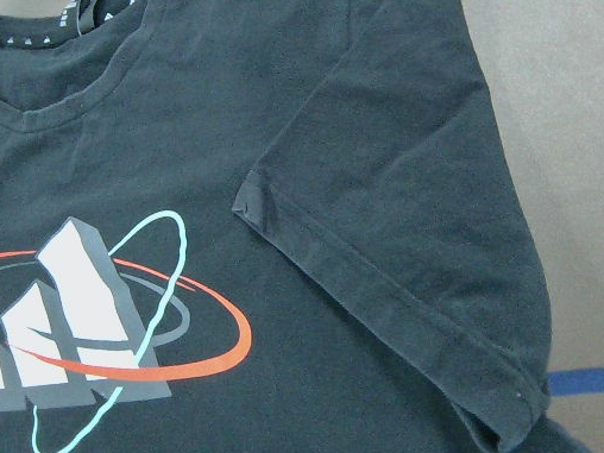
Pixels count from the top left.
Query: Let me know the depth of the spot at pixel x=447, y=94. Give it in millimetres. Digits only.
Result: 272
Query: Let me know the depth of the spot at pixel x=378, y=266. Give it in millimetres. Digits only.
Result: 261
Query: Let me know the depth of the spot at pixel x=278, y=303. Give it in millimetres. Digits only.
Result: 288
